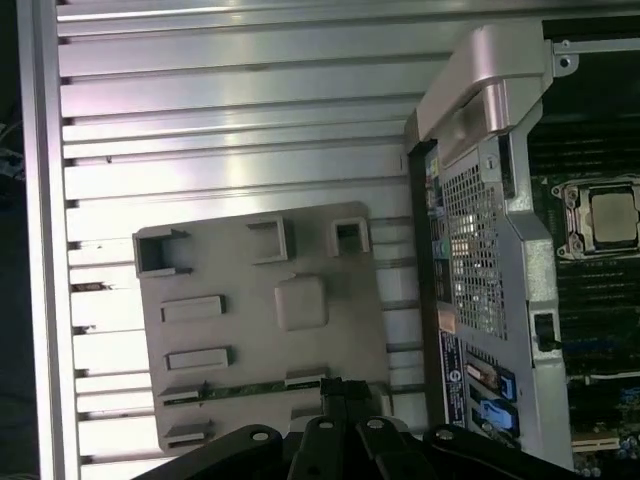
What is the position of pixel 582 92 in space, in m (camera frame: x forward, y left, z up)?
(0.296, -0.200, 0.116)

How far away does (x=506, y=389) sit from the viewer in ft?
0.75

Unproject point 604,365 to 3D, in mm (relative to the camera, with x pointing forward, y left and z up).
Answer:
(354, -259, -108)

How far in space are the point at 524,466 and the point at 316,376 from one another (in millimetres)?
261

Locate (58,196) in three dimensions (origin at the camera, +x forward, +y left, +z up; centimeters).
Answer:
(37.0, 24.5, 4.7)

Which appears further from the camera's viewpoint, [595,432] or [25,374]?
[25,374]

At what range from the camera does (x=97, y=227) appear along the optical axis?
1.215ft

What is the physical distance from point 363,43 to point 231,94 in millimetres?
137

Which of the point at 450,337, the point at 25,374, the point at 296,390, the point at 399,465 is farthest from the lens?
the point at 25,374

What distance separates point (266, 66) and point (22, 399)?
4.192 ft

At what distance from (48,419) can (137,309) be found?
0.422 ft

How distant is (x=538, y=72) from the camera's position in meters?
0.21

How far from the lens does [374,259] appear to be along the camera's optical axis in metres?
0.37

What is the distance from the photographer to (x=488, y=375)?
0.868 ft

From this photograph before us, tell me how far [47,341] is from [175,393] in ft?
0.45

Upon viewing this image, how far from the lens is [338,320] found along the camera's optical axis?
1.195ft

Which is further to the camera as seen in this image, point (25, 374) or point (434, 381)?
point (25, 374)

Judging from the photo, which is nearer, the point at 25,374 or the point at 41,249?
the point at 41,249

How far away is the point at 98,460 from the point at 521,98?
0.45m

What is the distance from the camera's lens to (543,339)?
0.676ft

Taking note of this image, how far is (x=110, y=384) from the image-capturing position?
0.37 m

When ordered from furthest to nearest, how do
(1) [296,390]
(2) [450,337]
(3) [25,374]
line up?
(3) [25,374], (1) [296,390], (2) [450,337]

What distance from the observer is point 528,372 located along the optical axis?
210 millimetres
